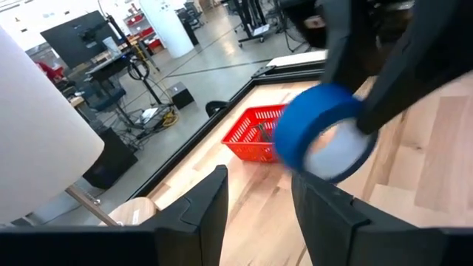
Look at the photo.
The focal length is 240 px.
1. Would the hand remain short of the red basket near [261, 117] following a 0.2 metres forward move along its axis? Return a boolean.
True
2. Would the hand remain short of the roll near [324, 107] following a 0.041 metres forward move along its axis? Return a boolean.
False
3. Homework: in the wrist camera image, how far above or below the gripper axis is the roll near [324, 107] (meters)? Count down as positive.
-0.027
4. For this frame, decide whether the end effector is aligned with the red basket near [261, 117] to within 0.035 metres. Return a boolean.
False
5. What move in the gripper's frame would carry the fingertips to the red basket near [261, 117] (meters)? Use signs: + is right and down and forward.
0.036, 0.077, 0.377
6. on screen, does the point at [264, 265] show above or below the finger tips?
Below
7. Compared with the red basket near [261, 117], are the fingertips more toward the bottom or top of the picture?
Bottom
